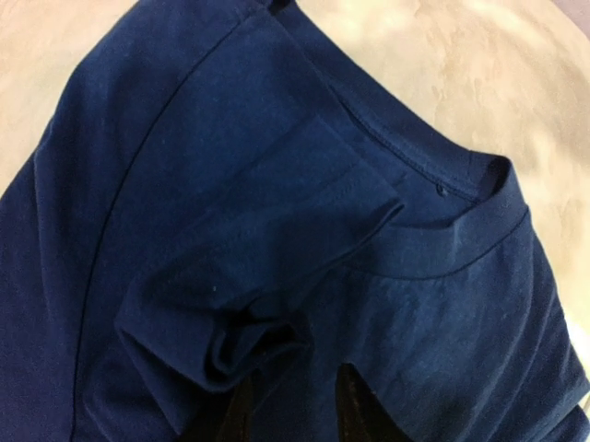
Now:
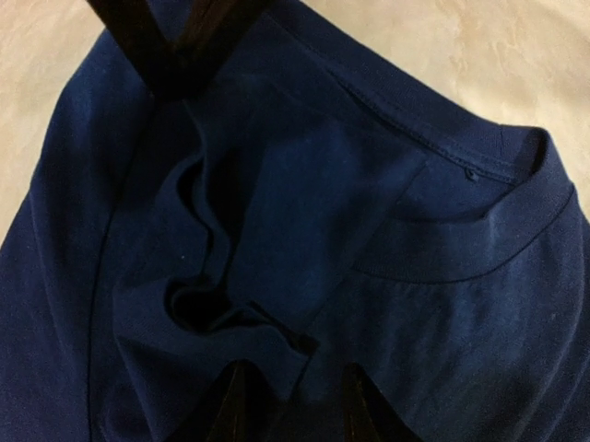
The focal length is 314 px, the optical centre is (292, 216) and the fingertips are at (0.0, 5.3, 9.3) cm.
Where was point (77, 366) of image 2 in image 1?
[67, 339]
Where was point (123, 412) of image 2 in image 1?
[111, 387]
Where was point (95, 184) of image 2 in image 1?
[104, 161]
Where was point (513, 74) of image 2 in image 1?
[485, 107]
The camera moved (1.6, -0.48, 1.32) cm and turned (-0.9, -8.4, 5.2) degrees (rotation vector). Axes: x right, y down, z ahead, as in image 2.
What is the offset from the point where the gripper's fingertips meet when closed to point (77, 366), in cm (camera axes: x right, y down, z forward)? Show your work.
Same point in image 1: (67, 339)
Lens distortion: too large to triangulate
Depth ≈ 9.9 cm
Right of the camera ≈ -8.9 cm
Down from the camera ≈ 6.2 cm
Offset = (right, down, depth) − fingertips = (-8.9, 6.2, 9.9) − (0.0, 5.3, 9.3) = (-8.9, 0.9, 0.6) cm
Between the fingers? no
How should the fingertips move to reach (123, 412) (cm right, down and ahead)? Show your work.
Same point in image 1: (111, 387)
Lens distortion: too large to triangulate
Depth ≈ 9.4 cm
Right of the camera ≈ -6.6 cm
Down from the camera ≈ 7.7 cm
Offset = (right, down, depth) − fingertips = (-6.6, 7.7, 9.4) − (0.0, 5.3, 9.3) = (-6.6, 2.4, 0.1) cm
Between the fingers? no
